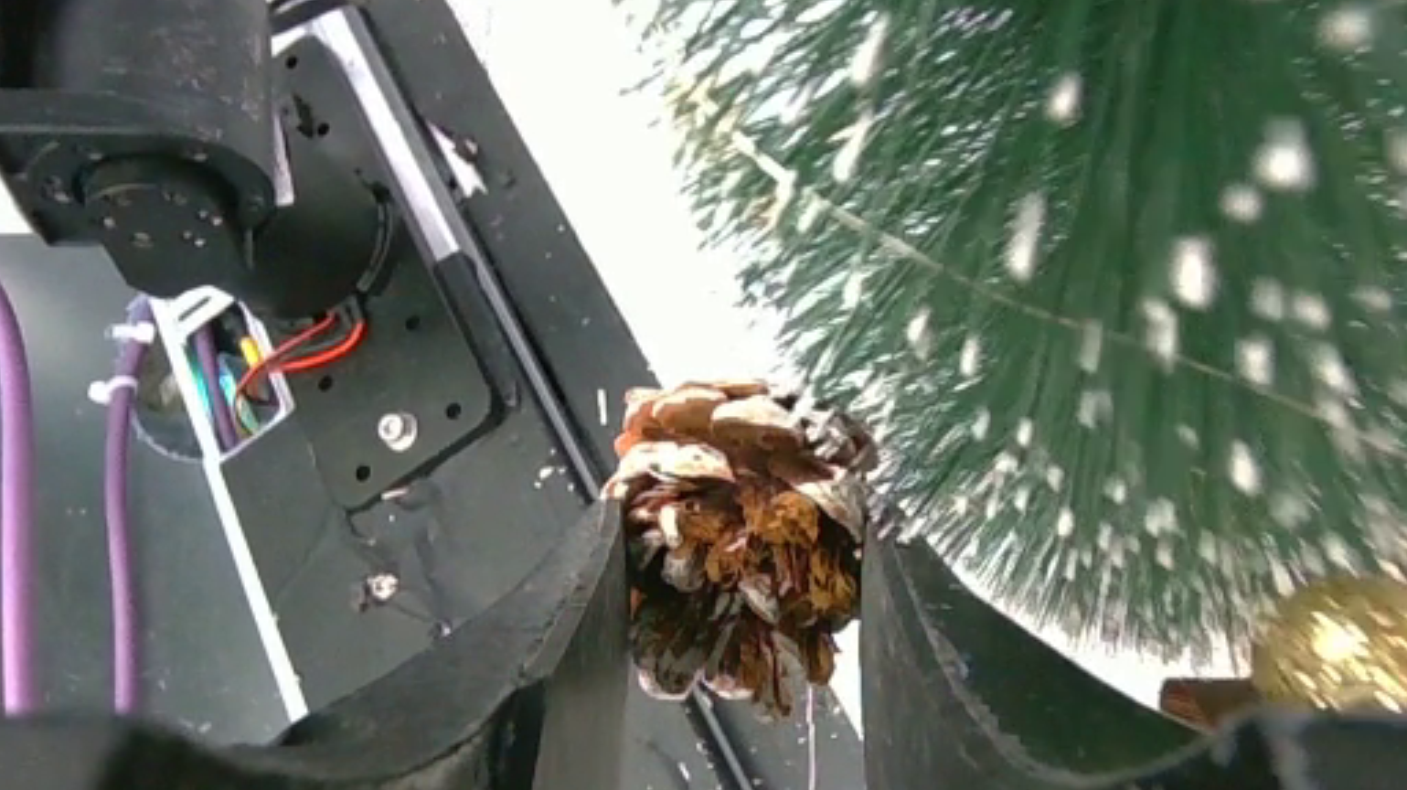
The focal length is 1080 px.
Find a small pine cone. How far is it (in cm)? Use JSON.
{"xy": [736, 481], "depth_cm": 13.4}
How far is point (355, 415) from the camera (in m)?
0.39
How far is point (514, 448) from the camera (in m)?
0.38
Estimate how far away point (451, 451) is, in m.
0.38
